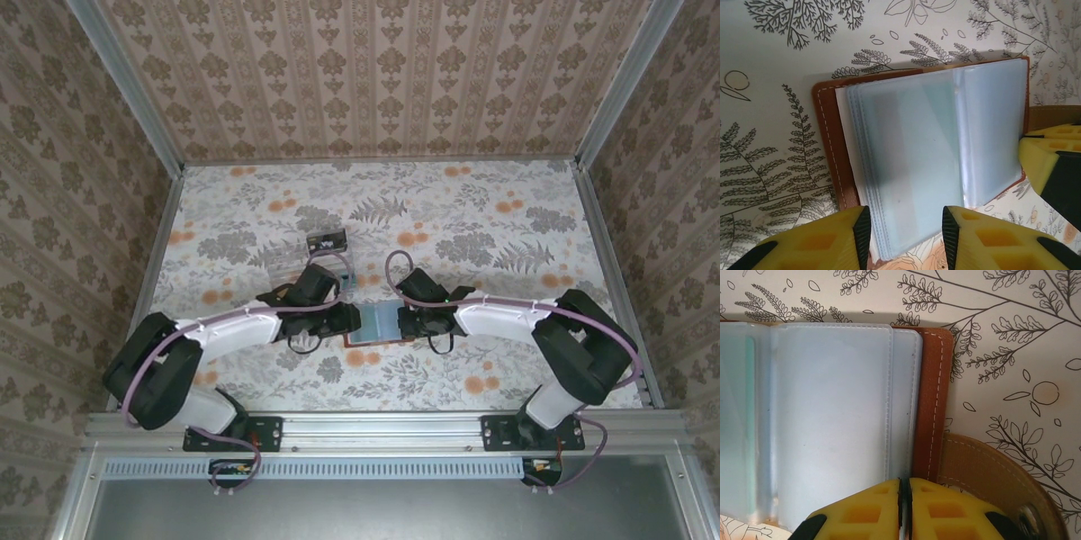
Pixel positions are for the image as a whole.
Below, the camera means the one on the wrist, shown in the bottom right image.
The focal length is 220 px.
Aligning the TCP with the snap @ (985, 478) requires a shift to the right.
